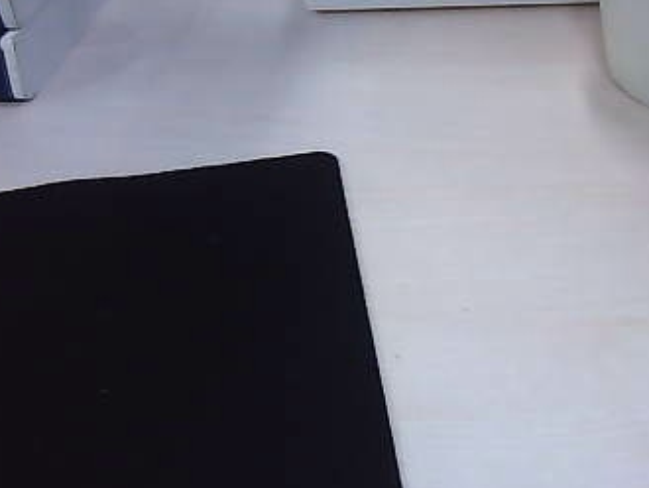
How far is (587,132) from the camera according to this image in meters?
0.36

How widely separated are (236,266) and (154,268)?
0.092 feet

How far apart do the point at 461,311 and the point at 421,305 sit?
1.3 cm

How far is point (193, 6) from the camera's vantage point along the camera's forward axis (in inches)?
18.96

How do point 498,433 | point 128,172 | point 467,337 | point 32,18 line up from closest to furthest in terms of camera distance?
point 498,433
point 467,337
point 128,172
point 32,18

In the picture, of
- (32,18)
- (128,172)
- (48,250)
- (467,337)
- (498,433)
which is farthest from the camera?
(32,18)

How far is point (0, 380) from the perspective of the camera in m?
0.28

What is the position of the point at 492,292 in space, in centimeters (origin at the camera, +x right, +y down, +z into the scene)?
(5.5, 1.6, 29.2)

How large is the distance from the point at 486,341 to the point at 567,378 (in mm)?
28

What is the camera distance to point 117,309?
0.998ft

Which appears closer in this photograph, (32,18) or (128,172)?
(128,172)

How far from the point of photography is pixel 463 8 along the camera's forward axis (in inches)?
17.87

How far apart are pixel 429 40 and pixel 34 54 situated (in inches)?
7.08

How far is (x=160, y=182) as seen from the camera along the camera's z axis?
0.36 metres

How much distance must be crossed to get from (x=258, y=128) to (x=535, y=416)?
0.612ft

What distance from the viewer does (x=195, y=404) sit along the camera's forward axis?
0.27m

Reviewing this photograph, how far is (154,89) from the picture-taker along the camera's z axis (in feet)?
1.37

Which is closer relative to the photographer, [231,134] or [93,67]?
[231,134]

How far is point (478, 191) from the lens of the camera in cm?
33.5

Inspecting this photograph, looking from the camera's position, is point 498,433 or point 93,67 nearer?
point 498,433

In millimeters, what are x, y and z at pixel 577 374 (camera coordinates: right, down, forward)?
(75, 39, 261)

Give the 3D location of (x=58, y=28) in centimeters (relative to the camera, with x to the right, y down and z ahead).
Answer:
(-12.4, -10.2, 44.3)
